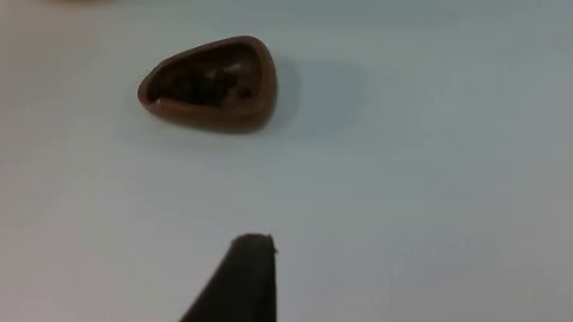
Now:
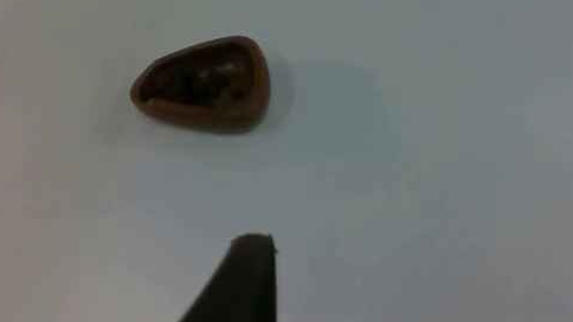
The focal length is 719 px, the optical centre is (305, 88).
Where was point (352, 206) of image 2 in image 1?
[359, 205]
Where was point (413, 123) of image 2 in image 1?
[420, 122]
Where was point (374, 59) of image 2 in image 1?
[381, 59]
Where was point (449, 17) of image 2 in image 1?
[455, 16]
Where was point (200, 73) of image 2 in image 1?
[207, 73]
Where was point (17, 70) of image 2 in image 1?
[26, 70]
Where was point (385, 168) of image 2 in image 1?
[392, 167]
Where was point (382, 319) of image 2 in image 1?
[389, 317]
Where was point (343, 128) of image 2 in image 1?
[350, 127]
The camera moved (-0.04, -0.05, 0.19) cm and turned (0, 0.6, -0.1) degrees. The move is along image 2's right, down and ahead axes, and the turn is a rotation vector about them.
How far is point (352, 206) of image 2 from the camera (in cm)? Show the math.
In image 1: (359, 205)
Lens distortion: small
With the camera's turn undone = (359, 205) rotated by (0, -0.6, 0.1) degrees = (351, 205)
Disparity in x = 351 - 352 = -1 px, too small to triangulate
Estimated depth: about 44.2 cm
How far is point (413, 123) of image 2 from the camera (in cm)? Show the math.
In image 1: (420, 122)
Lens distortion: small
With the camera's turn undone = (420, 122) rotated by (0, -0.6, 0.1) degrees = (412, 122)
Disparity in x = 412 - 413 = -1 px, too small to triangulate
Estimated depth: about 47.9 cm
